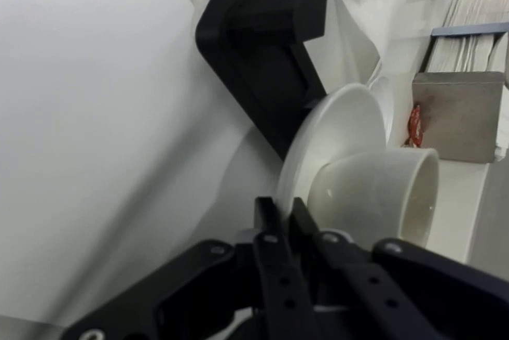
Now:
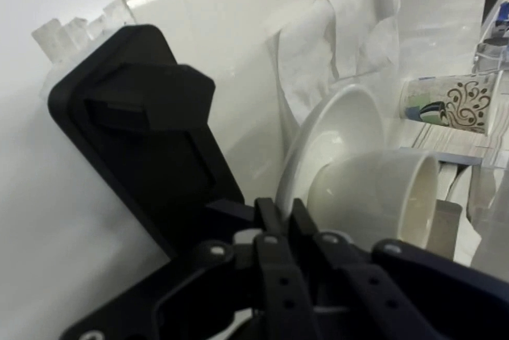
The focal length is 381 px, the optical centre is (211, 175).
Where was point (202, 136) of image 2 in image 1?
[299, 49]
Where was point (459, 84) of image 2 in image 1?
out of view
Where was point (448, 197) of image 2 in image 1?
[485, 68]
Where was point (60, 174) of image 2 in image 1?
[209, 99]
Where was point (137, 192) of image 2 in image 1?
[262, 103]
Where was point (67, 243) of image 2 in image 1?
[220, 154]
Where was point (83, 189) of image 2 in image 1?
[223, 109]
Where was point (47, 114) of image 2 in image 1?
[197, 49]
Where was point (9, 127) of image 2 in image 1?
[176, 66]
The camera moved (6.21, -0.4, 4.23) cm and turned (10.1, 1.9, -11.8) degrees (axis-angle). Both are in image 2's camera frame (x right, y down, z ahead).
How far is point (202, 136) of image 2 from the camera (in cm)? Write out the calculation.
In image 1: (299, 49)
Lens distortion: small
With the camera's turn undone = (299, 49) rotated by (-10.1, -1.9, 11.8) degrees = (299, 138)
Shift in x = 299 − 202 = 97 px
Pixels from centre = 299 − 211 = 88 px
Depth = (focal length × move right − pixels from centre × move ahead) / shift = (381 × 6.21 − 88 × 4.23) / 97 = (2366.01 − 372.24) / 97 = 1993.77 / 97 = 20.6 cm
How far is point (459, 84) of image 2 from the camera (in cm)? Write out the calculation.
In image 1: out of view, so can't triangulate
Estimated depth ≈ 51.8 cm
